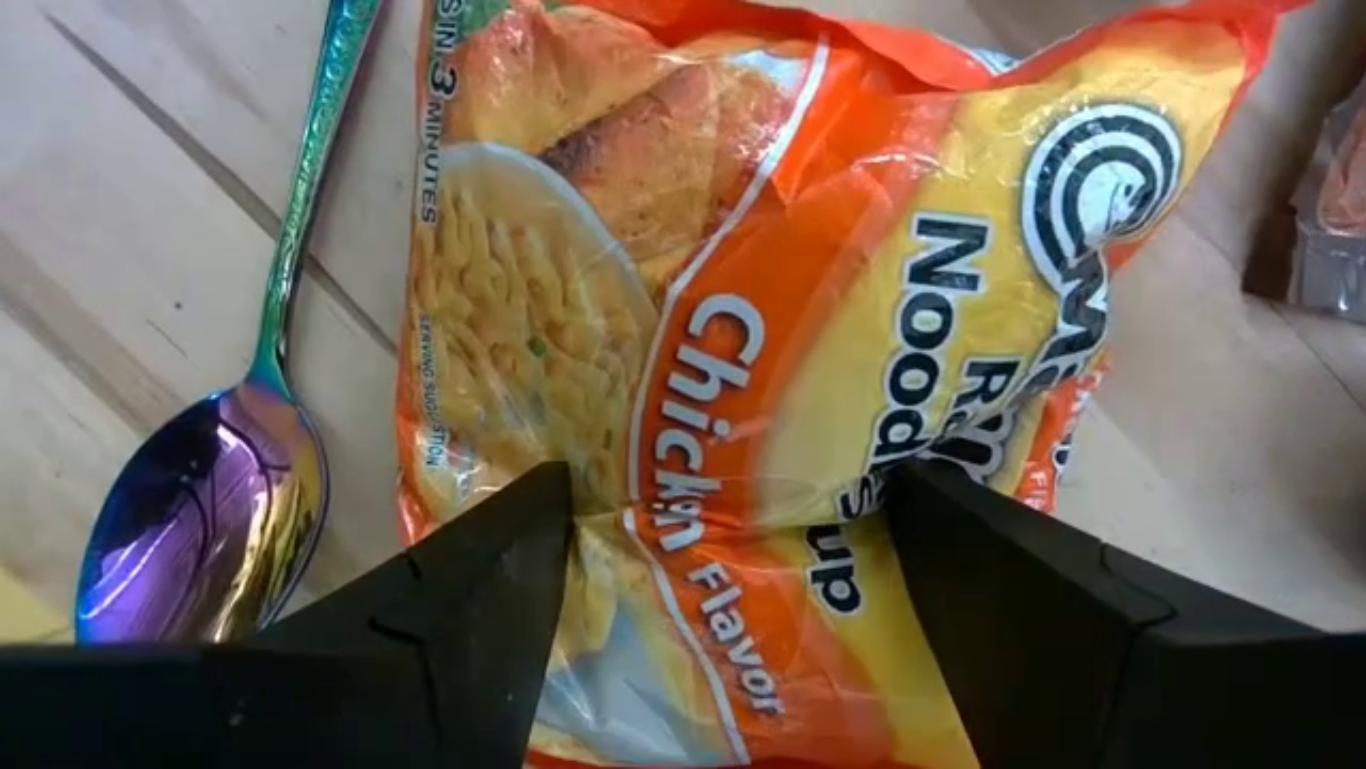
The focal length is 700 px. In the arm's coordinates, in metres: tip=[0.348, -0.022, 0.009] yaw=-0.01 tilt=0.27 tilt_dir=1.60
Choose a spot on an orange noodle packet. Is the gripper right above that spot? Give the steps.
Orange noodle packet: at (784, 216)
Spot straight below the gripper: (747, 499)
Gap right in the image ≈ 0.003 m
Gap up in the image ≈ 0.040 m
Image right, in the arm's axes = (cos(yaw), sin(yaw)) = (cos(-0.01), sin(-0.01)) = (1.000, -0.010)
Image up, in the arm's axes = (-sin(yaw), cos(yaw)) = (0.010, 1.000)
Move = gap right · image right + gap up · image up = 0.003 · (1.000, -0.010) + 0.040 · (0.010, 1.000) = (0.003, 0.040) m
Goal = tip + move = (0.348, -0.022) + (0.003, 0.040) = (0.351, 0.018) m
Distance to move = √(0.003² + 0.040²) = 0.040 m
Lined up (within 0.02 m)? 0.040 ≥ 0.02, so no
